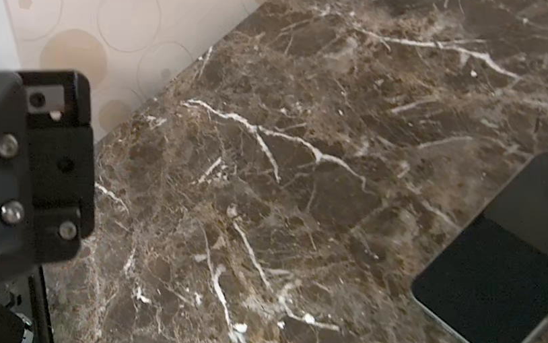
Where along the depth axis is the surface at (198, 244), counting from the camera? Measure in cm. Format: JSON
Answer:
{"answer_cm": 46.1}
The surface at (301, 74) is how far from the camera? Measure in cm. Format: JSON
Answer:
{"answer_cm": 56.5}
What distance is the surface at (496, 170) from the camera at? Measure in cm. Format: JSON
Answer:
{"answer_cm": 39.9}
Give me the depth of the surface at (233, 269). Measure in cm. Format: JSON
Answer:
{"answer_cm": 42.9}
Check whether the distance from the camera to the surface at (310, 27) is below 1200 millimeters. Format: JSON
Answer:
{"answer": true}
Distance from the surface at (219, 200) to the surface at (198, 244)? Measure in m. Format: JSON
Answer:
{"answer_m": 0.052}
